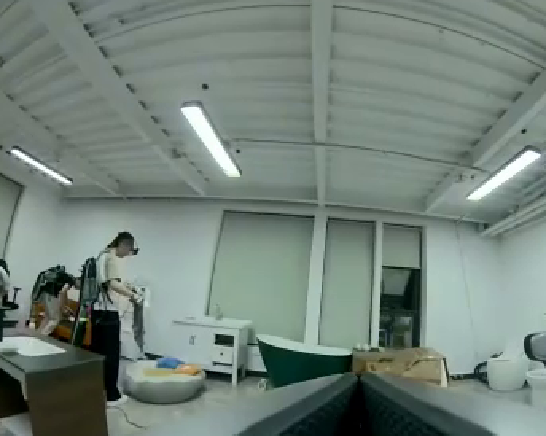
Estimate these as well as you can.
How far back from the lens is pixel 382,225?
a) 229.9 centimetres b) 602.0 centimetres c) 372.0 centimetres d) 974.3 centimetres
c
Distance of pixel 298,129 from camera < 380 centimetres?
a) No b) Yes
b
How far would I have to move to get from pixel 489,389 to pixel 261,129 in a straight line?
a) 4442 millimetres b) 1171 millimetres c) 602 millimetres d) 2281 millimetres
a
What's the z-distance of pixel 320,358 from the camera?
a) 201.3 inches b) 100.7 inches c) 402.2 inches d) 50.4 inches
b
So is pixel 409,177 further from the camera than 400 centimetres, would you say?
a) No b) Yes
a
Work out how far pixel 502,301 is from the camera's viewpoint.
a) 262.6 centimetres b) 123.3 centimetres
a
